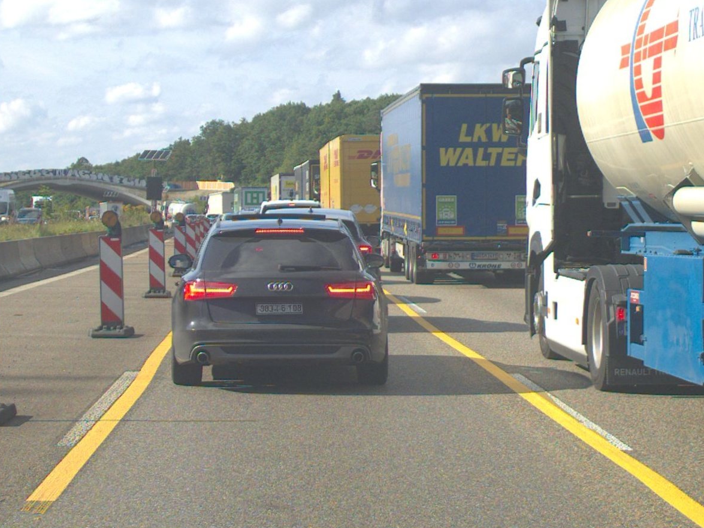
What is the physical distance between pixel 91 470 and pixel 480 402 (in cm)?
511

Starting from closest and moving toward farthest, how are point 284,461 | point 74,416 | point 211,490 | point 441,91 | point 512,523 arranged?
point 512,523, point 211,490, point 284,461, point 74,416, point 441,91

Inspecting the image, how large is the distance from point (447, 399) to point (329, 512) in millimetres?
6354

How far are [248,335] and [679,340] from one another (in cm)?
393

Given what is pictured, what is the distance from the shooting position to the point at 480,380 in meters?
18.4

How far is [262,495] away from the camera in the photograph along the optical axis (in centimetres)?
1101

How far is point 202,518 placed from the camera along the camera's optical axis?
1014 cm

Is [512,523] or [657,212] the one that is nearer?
[512,523]

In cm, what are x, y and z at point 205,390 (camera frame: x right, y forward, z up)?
(-123, 1723, -105)

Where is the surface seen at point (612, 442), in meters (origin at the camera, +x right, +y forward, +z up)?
(1.71, 13.56, -1.17)

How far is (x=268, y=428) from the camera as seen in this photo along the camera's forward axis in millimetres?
14226

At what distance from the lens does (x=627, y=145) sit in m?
16.9

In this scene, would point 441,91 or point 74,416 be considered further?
point 441,91

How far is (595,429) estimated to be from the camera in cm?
1441

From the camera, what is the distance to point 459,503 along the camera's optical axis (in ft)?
35.3

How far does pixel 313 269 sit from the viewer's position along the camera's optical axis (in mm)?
16813

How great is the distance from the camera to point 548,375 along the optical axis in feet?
62.4

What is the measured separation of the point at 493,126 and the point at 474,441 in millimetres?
26913

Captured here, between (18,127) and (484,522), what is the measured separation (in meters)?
5.88

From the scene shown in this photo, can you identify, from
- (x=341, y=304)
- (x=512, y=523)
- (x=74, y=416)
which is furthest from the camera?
(x=341, y=304)

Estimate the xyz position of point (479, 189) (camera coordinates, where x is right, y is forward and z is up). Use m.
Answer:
(2.51, 40.32, 1.45)

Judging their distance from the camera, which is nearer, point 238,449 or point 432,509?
point 432,509

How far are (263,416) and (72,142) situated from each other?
2.43m
